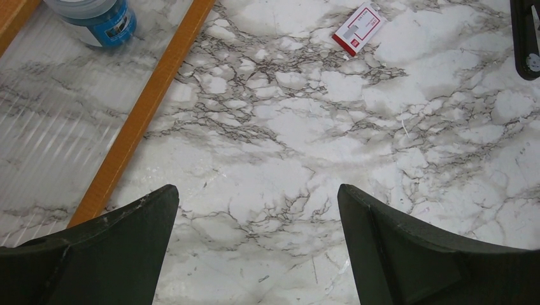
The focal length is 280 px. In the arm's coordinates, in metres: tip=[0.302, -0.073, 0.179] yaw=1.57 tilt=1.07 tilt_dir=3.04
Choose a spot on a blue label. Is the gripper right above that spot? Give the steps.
Blue label: at (113, 32)
Where the gripper would land: (237, 200)
Gap right in the picture ≈ -0.129 m
Gap up in the picture ≈ 0.163 m
Picture right, in the arm's axes = (cos(yaw), sin(yaw)) = (cos(1.57), sin(1.57)) = (0.001, 1.000)
Picture up, in the arm's axes = (-sin(yaw), cos(yaw)) = (-1.000, 0.001)
Move = gap right * picture right + gap up * picture up = -0.129 * (0.001, 1.000) + 0.163 * (-1.000, 0.001) = (-0.163, -0.129) m
New position = tip + move = (0.302, -0.073) + (-0.163, -0.129) = (0.139, -0.202) m
Length of the move = sqrt((-0.163)^2 + (-0.129)^2) = 0.208 m
Lined up (within 0.02 m)? 0.208 >= 0.02, so no
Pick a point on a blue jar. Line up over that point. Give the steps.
Blue jar: at (102, 20)
Where the gripper would land: (237, 200)
Gap right in the picture ≈ -0.133 m
Gap up in the picture ≈ 0.161 m
Picture right, in the arm's axes = (cos(yaw), sin(yaw)) = (cos(1.57), sin(1.57)) = (0.001, 1.000)
Picture up, in the arm's axes = (-sin(yaw), cos(yaw)) = (-1.000, 0.001)
Move = gap right * picture right + gap up * picture up = -0.133 * (0.001, 1.000) + 0.161 * (-1.000, 0.001) = (-0.161, -0.133) m
New position = tip + move = (0.302, -0.073) + (-0.161, -0.133) = (0.141, -0.206) m
Length of the move = sqrt((-0.161)^2 + (-0.133)^2) = 0.209 m
Already lined up (within 0.02 m)? 0.209 >= 0.02, so no
